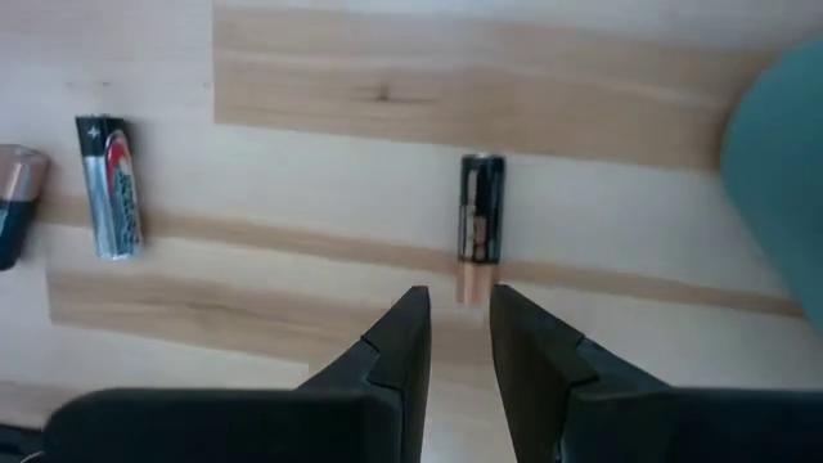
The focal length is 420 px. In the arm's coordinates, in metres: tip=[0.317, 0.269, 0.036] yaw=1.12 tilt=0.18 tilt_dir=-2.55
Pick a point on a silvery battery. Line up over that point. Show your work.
Silvery battery: at (100, 129)
Where the gripper would land: (463, 261)
Offset right in the picture ≈ -0.122 m
Offset up in the picture ≈ 0.044 m
Picture right, in the arm's axes = (cos(yaw), sin(yaw)) = (cos(1.12), sin(1.12)) = (0.436, 0.900)
Picture up, in the arm's axes = (-sin(yaw), cos(yaw)) = (-0.900, 0.436)
Move = offset right * picture right + offset up * picture up = -0.122 * (0.436, 0.900) + 0.044 * (-0.900, 0.436) = (-0.093, -0.091) m
New position = tip + move = (0.317, 0.269) + (-0.093, -0.091) = (0.224, 0.178) m
Distance to move = sqrt((-0.093)^2 + (-0.091)^2) = 0.130 m
Lined up before moving (within 0.02 m)? 0.130 >= 0.02, so no
